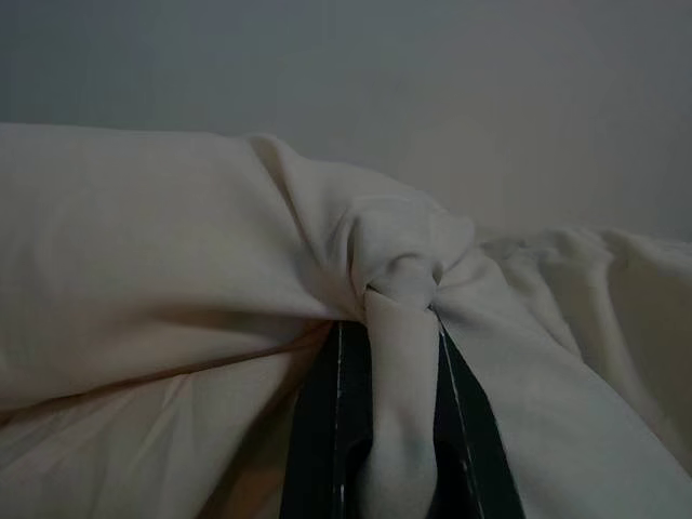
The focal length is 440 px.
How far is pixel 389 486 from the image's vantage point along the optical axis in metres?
0.064

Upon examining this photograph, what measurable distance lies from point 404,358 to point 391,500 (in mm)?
21

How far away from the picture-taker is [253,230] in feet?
0.340

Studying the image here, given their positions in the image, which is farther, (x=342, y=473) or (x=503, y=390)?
(x=503, y=390)

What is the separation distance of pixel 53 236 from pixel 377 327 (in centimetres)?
7.1

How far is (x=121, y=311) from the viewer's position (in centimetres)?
8.9

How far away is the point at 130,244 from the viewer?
93 mm

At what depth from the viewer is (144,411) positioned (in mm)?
94

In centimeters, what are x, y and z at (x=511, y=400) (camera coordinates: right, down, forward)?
(3.5, 3.1, 9.6)

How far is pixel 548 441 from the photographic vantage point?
89 millimetres

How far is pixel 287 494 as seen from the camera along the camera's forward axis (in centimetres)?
6.2

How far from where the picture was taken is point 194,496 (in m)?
0.082

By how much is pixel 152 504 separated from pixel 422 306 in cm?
6.2

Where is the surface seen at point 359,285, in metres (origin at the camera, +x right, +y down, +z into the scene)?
(0.002, 0.005, 0.085)

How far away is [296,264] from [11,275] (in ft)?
0.192

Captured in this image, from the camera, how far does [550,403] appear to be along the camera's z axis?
0.315ft

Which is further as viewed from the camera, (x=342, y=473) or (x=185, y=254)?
(x=185, y=254)

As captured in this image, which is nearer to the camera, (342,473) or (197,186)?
(342,473)

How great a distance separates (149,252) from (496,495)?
0.256 ft

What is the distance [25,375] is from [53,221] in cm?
3.4

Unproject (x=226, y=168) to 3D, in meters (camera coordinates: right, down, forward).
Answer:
(-0.032, -0.023, 0.113)
